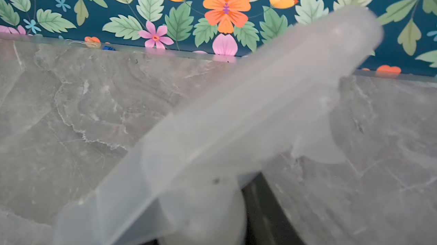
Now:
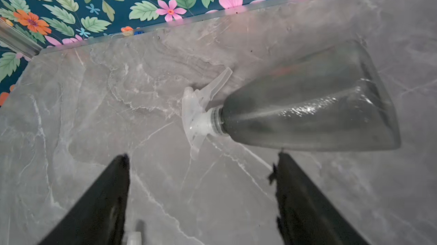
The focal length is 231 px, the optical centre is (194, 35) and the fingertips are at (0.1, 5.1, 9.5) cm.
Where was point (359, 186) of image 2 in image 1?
out of view
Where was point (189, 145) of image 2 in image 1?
[162, 214]
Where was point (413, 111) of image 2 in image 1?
[414, 211]
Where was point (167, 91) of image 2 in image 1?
[140, 129]
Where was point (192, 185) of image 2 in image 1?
out of view
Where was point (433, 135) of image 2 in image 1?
[436, 242]
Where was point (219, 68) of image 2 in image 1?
[210, 116]
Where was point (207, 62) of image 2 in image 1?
[194, 106]
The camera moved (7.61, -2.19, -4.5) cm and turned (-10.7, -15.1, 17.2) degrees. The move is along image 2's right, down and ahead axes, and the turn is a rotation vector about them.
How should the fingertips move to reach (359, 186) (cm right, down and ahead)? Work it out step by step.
In image 1: out of view, so can't triangulate
Depth ≈ 19.9 cm
Right of the camera ≈ 14.2 cm
Down from the camera ≈ 12.2 cm
Offset = (right, down, depth) − fingertips = (14.2, 12.2, 19.9) − (0.1, 5.1, 9.5) = (14.1, 7.1, 10.4) cm
Between the fingers? no
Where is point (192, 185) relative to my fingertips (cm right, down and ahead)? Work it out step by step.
In image 1: out of view, so can't triangulate
Depth ≈ 25.9 cm
Right of the camera ≈ -0.2 cm
Down from the camera ≈ 15.7 cm
Offset = (right, down, depth) − fingertips = (-0.2, 15.7, 25.9) − (0.1, 5.1, 9.5) = (-0.3, 10.6, 16.4) cm
Between the fingers? no
